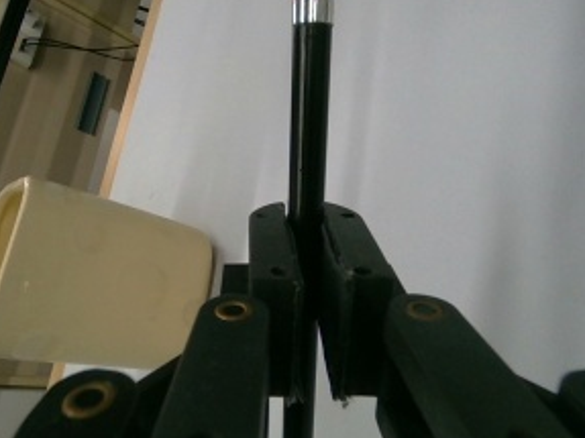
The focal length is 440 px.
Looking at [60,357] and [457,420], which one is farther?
[60,357]

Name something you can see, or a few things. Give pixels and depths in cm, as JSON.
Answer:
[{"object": "cream square cup", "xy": [88, 278], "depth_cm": 19.8}]

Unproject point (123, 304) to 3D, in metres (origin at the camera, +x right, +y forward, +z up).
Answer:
(-0.082, 0.209, -0.042)

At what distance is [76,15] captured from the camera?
1.390 m

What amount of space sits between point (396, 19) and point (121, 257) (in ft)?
0.568

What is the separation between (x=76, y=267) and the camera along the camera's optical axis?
194 mm

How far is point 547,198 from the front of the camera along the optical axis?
14.3 centimetres

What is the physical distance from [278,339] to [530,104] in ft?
0.417

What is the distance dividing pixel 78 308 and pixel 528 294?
17.8 cm

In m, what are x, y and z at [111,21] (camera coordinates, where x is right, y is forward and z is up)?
(-0.634, 1.484, 0.691)

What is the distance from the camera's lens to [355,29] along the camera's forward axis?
0.750 feet

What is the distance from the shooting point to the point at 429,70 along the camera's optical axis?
18.8cm

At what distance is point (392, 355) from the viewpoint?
7.1cm

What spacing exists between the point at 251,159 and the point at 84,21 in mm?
1473

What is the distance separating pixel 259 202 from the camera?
245 mm

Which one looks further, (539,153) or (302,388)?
(539,153)

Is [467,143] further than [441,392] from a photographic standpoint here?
Yes

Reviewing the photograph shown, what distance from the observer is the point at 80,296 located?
19.4cm
